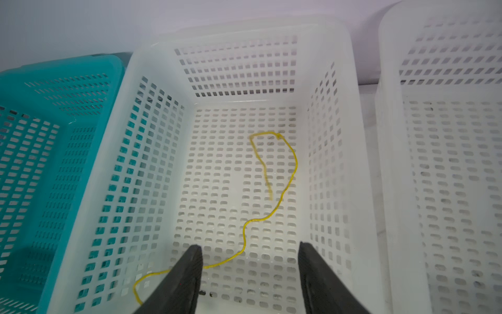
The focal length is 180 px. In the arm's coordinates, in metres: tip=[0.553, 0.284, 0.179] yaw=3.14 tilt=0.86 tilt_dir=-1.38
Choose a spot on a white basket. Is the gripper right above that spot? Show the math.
White basket: pixel (440, 112)
Spot straight below the gripper: (270, 236)
Offset right in the image ~ 0.233 m
Offset up in the image ~ 0.139 m
Image right, in the arm's axes = (cos(yaw), sin(yaw)) = (cos(3.14), sin(3.14)) = (-1.000, 0.002)
Image up, in the arm's axes = (-sin(yaw), cos(yaw)) = (-0.002, -1.000)
Move = offset right * image right + offset up * image up = 0.233 * (-1.000, 0.002) + 0.139 * (-0.002, -1.000) = (-0.233, -0.139) m
Goal = tip + move = (0.553, 0.284) + (-0.233, -0.139) = (0.320, 0.145) m
Length of the move = sqrt((-0.233)**2 + (-0.139)**2) = 0.271 m
Lined up (within 0.02 m)? 0.271 >= 0.02, so no
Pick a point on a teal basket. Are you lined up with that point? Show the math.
Teal basket: pixel (58, 96)
Spot straight below the gripper: (270, 236)
Offset right in the image ~ -0.351 m
Offset up in the image ~ 0.211 m
Image right, in the arm's axes = (cos(yaw), sin(yaw)) = (cos(3.14), sin(3.14)) = (-1.000, 0.002)
Image up, in the arm's axes = (-sin(yaw), cos(yaw)) = (-0.002, -1.000)
Move = offset right * image right + offset up * image up = -0.351 * (-1.000, 0.002) + 0.211 * (-0.002, -1.000) = (0.351, -0.212) m
Goal = tip + move = (0.553, 0.284) + (0.351, -0.212) = (0.904, 0.072) m
Length of the move = sqrt(0.351**2 + (-0.212)**2) = 0.410 m
Lined up (within 0.02 m)? 0.410 >= 0.02, so no
